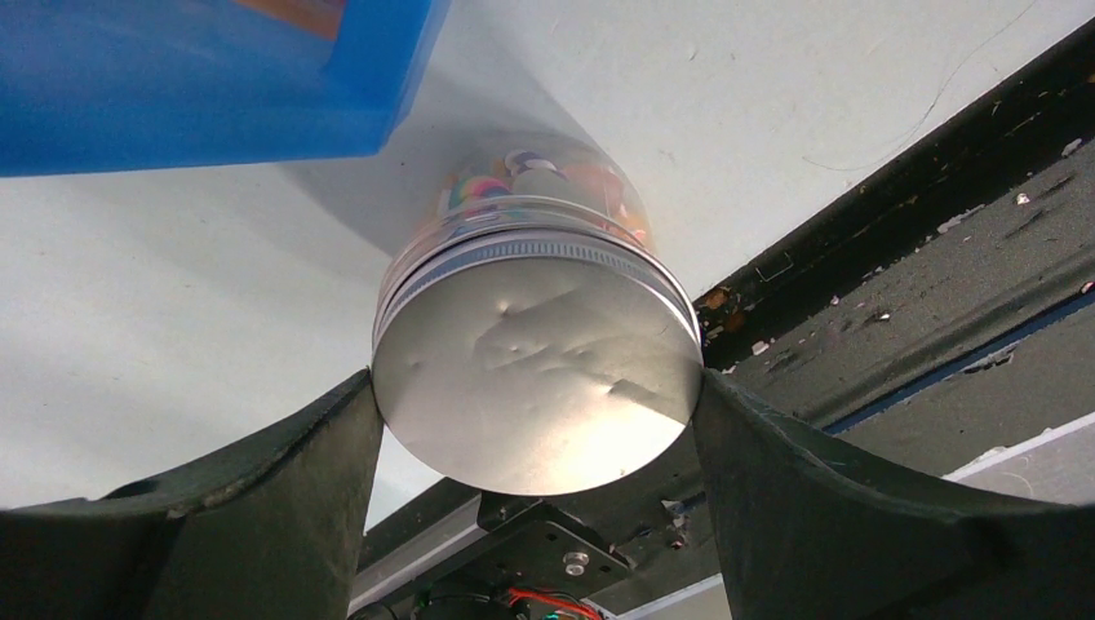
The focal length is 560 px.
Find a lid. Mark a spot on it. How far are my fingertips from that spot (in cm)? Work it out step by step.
Where the fingertips would meet: pixel (542, 377), depth ≈ 14.9 cm
Lid: pixel (537, 362), depth ≈ 12.9 cm
Forward = object depth − fingertip depth = 12.9 − 14.9 = -2.0 cm
Right of the fingertips ≈ -0.1 cm
Down from the fingertips ≈ -0.6 cm
Total distance = √(forward² + right² + down²) = √((-2.0)² + (-0.1)² + (-0.6)²) = 2.1 cm
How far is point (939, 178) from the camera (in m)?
0.18
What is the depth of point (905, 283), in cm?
19.8
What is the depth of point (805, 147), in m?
0.17
